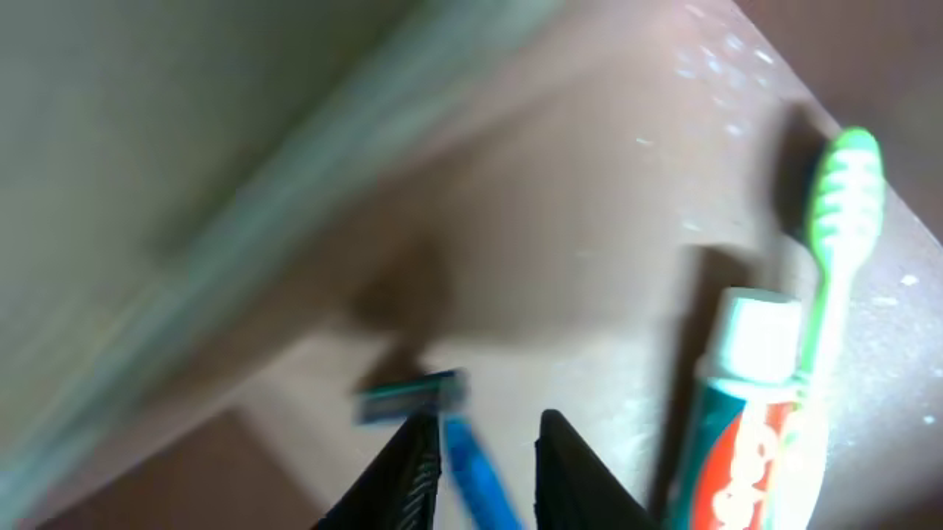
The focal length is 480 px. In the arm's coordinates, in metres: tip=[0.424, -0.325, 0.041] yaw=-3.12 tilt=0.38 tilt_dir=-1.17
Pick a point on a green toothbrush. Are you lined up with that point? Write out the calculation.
Green toothbrush: pixel (833, 220)
Going straight down, the gripper lands at: (493, 366)
Offset right in the image ~ 0.082 m
Offset up in the image ~ 0.042 m
Image right, in the arm's axes = (cos(yaw), sin(yaw)) = (cos(-3.12), sin(-3.12)) = (-1.000, -0.022)
Image up, in the arm's axes = (-sin(yaw), cos(yaw)) = (0.022, -1.000)
Move = offset right * image right + offset up * image up = 0.082 * (-1.000, -0.022) + 0.042 * (0.022, -1.000) = (-0.081, -0.044) m
Target = tip + move = (0.424, -0.325) + (-0.081, -0.044) = (0.343, -0.369) m
Length of the move = sqrt((-0.081)**2 + (-0.044)**2) = 0.092 m
Lined up (within 0.02 m)? 0.092 >= 0.02, so no
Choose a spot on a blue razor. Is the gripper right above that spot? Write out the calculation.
Blue razor: pixel (428, 398)
Going straight down, the gripper lands at: (493, 366)
Offset right in the image ~ -0.019 m
Offset up in the image ~ -0.011 m
Image right, in the arm's axes = (cos(yaw), sin(yaw)) = (cos(-3.12), sin(-3.12)) = (-1.000, -0.022)
Image up, in the arm's axes = (-sin(yaw), cos(yaw)) = (0.022, -1.000)
Move = offset right * image right + offset up * image up = -0.019 * (-1.000, -0.022) + (-0.011) * (0.022, -1.000) = (0.019, 0.011) m
Target = tip + move = (0.424, -0.325) + (0.019, 0.011) = (0.443, -0.314) m
Length of the move = sqrt(0.019**2 + 0.011**2) = 0.022 m
Lined up (within 0.02 m)? 0.022 >= 0.02, so no
